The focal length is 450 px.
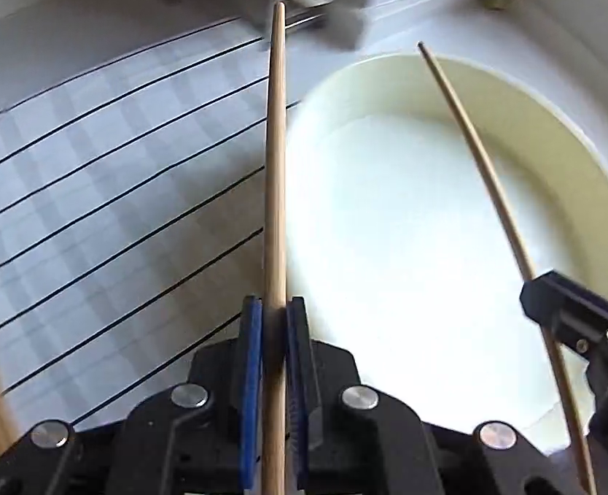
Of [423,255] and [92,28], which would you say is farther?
[92,28]

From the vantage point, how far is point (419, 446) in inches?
2.68

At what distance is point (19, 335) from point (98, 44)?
27.7 cm

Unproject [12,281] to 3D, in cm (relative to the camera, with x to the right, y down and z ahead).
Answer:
(-19.0, 2.7, 24.8)

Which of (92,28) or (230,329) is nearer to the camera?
(230,329)

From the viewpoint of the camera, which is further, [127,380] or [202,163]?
[202,163]

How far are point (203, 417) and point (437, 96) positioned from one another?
336mm

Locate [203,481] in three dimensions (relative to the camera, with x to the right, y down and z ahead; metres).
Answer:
(-0.016, 0.040, 0.067)

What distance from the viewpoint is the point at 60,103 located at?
0.29m

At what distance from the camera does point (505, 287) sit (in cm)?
30.0

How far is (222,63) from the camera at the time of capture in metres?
0.34

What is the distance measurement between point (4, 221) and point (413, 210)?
0.29 meters

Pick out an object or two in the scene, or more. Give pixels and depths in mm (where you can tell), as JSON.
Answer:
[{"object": "wooden chopstick", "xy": [275, 161]}, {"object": "pale round basin", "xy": [595, 161], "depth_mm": 310}]

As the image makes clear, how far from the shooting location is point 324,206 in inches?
11.65

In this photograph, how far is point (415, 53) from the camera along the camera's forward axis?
0.31 metres

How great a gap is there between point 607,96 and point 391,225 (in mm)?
467

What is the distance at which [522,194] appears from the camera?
1.133 feet

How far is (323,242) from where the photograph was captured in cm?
28.4
